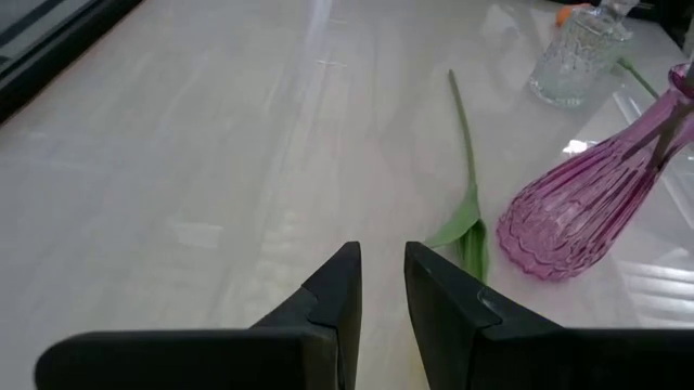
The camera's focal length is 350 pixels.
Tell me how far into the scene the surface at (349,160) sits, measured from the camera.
Relative to the camera, the surface at (349,160) sits at a depth of 301mm.
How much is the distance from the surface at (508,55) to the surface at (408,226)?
The Euclidean distance from the surface at (508,55) to the surface at (408,226) measures 313mm.
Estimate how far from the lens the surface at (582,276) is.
The distance from the camera to the surface at (582,276) is 262mm.
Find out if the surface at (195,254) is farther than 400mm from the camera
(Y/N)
N.
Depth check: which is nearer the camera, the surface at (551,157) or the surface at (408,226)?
In the comparison between the surface at (551,157) and the surface at (408,226), the closer to the camera is the surface at (408,226).
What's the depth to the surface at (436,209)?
The camera is separated from the surface at (436,209) by 282mm.
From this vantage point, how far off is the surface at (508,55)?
From the viewpoint of this photo, the surface at (508,55) is 445mm away.
